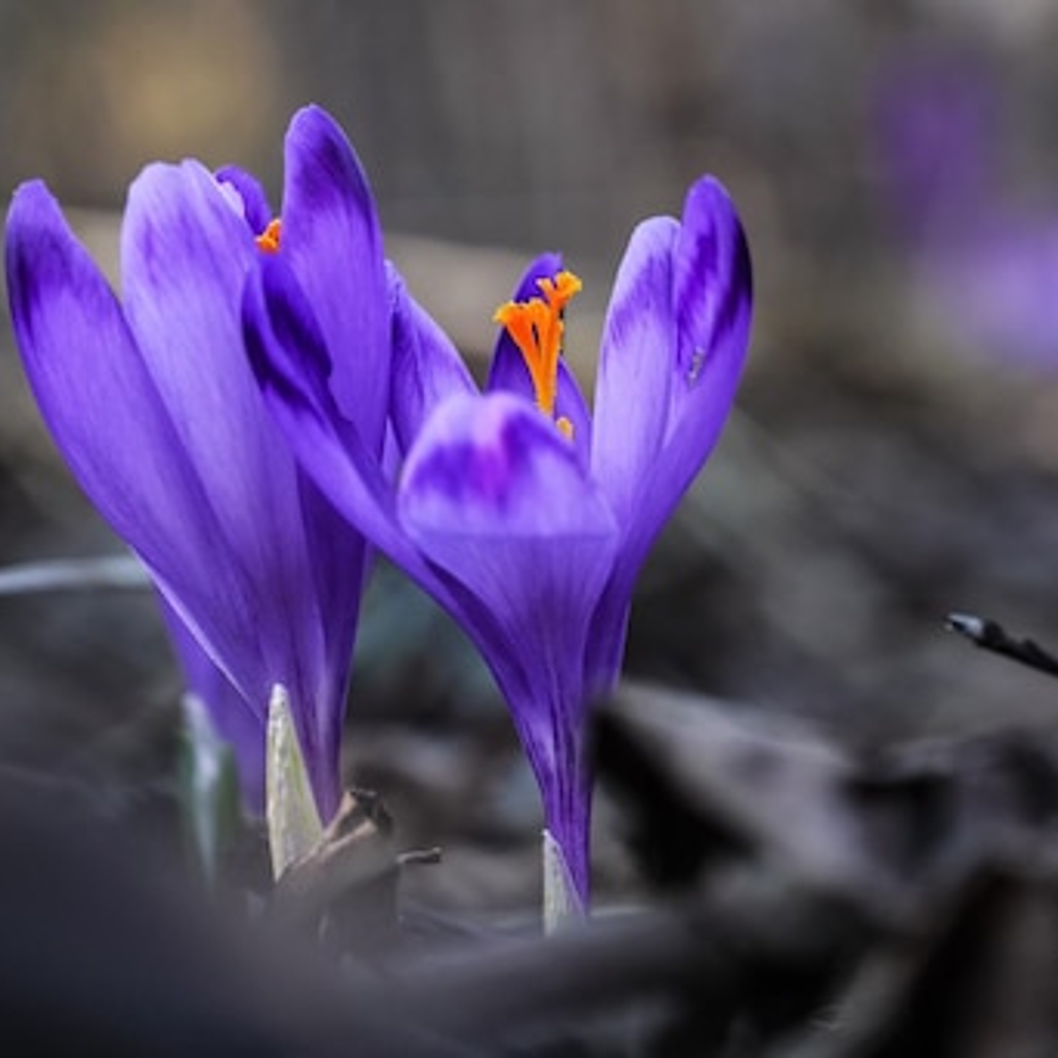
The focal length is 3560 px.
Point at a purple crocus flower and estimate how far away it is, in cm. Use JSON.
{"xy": [530, 465], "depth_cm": 26.1}
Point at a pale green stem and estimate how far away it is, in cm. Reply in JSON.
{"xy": [205, 787], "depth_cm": 32.6}
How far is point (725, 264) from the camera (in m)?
0.281
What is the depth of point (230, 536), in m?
0.283
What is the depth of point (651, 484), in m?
0.279
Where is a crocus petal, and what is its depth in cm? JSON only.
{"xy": [242, 462], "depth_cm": 27.9}
